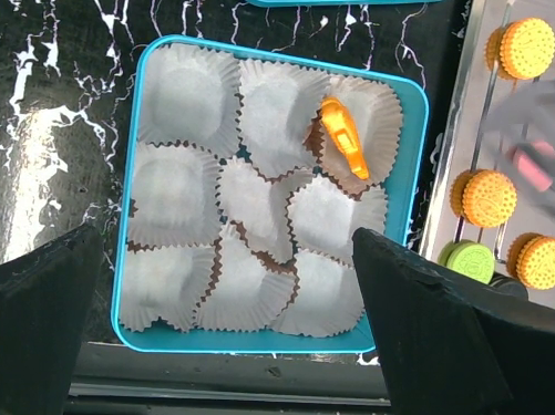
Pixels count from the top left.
<question>If the picture stays fixed, which way must the frame move to put the paper cup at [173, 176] in the centre, right or left?
(1) left
(2) right</question>
<answer>1</answer>
<question>Which object has less sideways clearance from the picture's left border, the round orange cookie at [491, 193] or the paper cup?
(1) the paper cup
(2) the round orange cookie</question>
<answer>1</answer>
<question>If the camera were level and pointing due north, would the round orange cookie be toward the west or east?
(1) west
(2) east</question>
<answer>2</answer>
